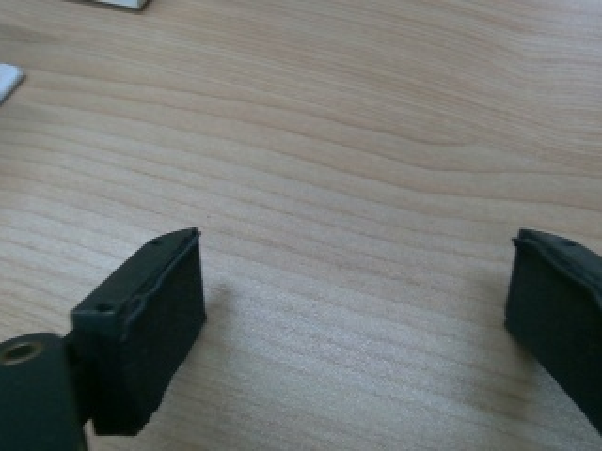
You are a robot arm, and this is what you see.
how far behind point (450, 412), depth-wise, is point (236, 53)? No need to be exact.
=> 60 mm.
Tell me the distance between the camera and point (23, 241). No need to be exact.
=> 118 mm.
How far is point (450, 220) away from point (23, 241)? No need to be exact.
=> 120 mm.
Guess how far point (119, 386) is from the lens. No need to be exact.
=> 62 mm.
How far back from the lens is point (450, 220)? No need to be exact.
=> 113 mm.
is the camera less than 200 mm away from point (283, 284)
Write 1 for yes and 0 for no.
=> 1
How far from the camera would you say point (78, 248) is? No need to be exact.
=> 116 mm.
